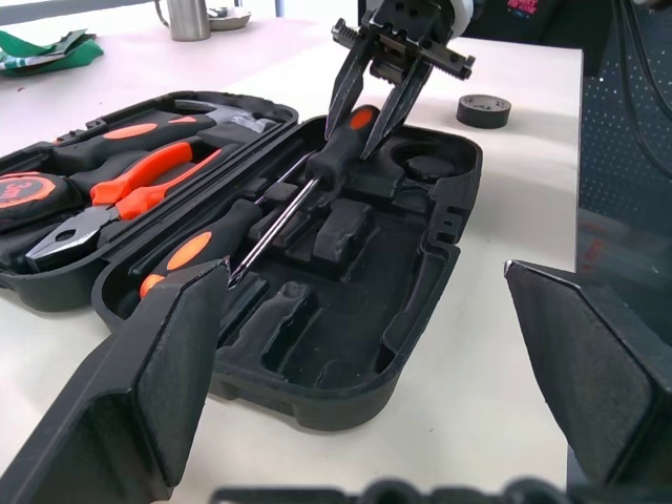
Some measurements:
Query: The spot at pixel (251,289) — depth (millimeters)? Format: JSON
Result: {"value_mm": 193}
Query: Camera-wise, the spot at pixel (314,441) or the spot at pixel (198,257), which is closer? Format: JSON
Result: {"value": "spot at pixel (314,441)"}
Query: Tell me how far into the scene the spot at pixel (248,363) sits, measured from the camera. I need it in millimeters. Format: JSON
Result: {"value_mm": 148}
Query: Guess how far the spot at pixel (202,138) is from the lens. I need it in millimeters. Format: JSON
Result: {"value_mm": 301}
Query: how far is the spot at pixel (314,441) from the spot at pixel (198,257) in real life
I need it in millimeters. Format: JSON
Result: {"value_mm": 97}
